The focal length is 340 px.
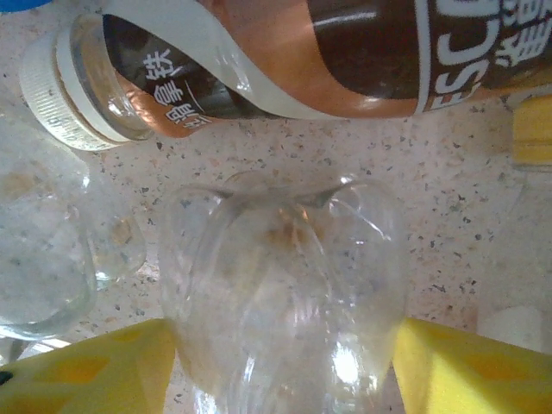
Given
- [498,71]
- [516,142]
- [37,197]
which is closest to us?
[498,71]

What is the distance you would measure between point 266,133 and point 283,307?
0.06m

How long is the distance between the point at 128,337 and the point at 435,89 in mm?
85

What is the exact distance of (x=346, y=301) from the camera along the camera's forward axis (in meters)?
0.10

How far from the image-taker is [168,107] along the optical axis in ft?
0.26

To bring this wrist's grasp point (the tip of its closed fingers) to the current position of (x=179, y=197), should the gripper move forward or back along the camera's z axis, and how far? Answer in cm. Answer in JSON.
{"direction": "forward", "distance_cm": 2.4}

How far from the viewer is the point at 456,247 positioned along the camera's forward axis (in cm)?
11.9

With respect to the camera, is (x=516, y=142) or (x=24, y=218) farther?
(x=24, y=218)

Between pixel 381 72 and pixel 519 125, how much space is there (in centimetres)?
5.5

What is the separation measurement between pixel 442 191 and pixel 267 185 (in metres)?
0.06

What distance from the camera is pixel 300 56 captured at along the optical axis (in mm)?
66

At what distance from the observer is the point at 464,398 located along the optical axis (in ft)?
0.20

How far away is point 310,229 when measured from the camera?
0.10 metres

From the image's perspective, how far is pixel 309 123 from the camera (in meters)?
0.11

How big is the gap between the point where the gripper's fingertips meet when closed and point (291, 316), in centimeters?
0.6

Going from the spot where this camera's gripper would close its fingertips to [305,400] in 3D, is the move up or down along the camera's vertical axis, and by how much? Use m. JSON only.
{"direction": "down", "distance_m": 0.021}

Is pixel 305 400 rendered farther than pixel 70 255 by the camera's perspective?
No

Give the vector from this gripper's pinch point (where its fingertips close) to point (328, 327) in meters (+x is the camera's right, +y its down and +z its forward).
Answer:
(0.013, -0.001, 0.005)

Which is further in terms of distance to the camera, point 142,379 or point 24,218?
point 24,218

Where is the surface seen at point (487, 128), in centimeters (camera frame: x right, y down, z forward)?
(6.9, -2.7, 10.9)

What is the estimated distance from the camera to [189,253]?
0.344ft

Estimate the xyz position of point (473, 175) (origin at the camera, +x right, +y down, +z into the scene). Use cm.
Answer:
(6.6, -1.2, 11.3)

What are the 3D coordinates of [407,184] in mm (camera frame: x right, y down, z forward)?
(44, -9, 114)

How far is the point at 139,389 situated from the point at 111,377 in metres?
0.01

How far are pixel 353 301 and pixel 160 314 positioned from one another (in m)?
0.07

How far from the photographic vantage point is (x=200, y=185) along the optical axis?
11.7 centimetres

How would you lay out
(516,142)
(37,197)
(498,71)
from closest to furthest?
(498,71)
(516,142)
(37,197)
